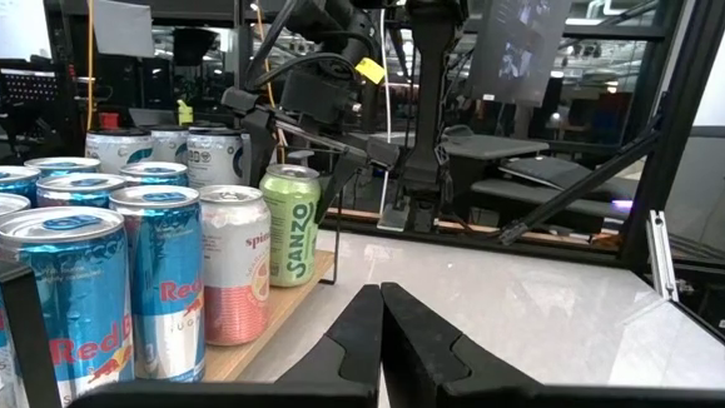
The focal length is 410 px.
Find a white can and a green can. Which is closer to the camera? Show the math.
White can: at (236, 213), depth ≈ 29.1 cm
Green can: at (291, 185), depth ≈ 39.3 cm
Compare the depths: 29.1 < 39.3
Closer to the camera: white can
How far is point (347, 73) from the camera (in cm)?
38.2
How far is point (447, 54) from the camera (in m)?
0.620
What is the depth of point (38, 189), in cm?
24.7
